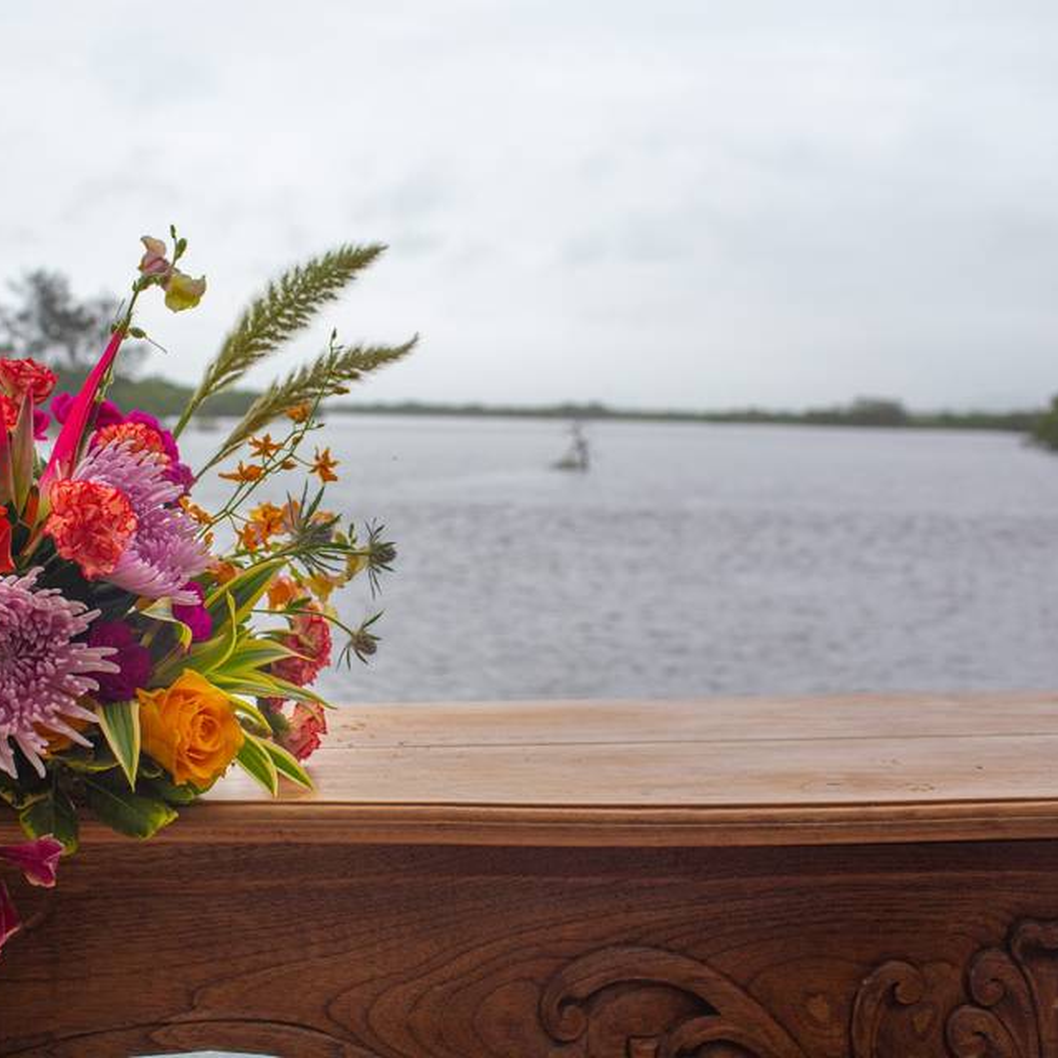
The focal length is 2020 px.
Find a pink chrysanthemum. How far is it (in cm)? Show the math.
Location: (19, 667)
Edge pixels: (4, 577), (40, 774)
Apparent size = sqrt((40 - 4)^2 + (774 - 577)^2) = 200 px
Real size ≈ 10.0 cm
Distance from the camera = focal length * real size / apparent size = 2020 * 10.0 / 200 = 101.0 cm
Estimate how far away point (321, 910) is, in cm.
113.6
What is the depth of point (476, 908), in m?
1.144
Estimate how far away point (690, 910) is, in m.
1.162
